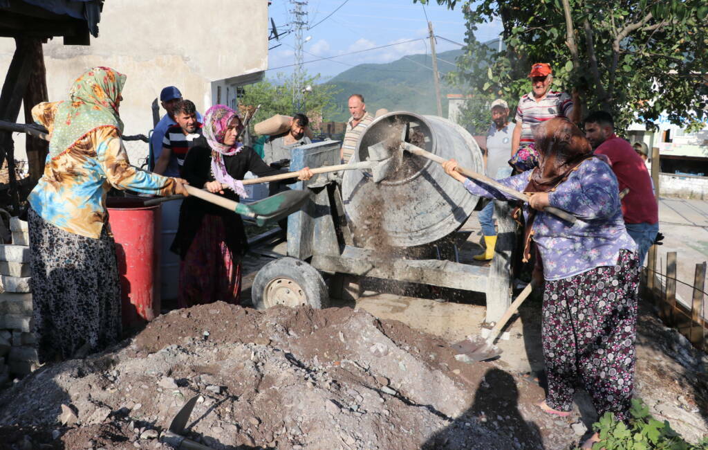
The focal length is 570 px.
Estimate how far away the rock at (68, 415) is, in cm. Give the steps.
Edge pixels: (67, 404), (67, 425)
Physical size ≈ 8.9 cm
Size in pixels = 425 - 404 = 21 px
Distance from the camera = focal length × physical size / size in pixels = 570 × 8.9 / 21 = 241.6 cm
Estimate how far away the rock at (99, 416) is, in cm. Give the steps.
Edge pixels: (105, 407), (90, 424)
Physical size ≈ 9.8 cm
Size in pixels = √((105 - 90)² + (424 - 407)²) = 23 px
Distance from the camera = focal length × physical size / size in pixels = 570 × 9.8 / 23 = 242.9 cm
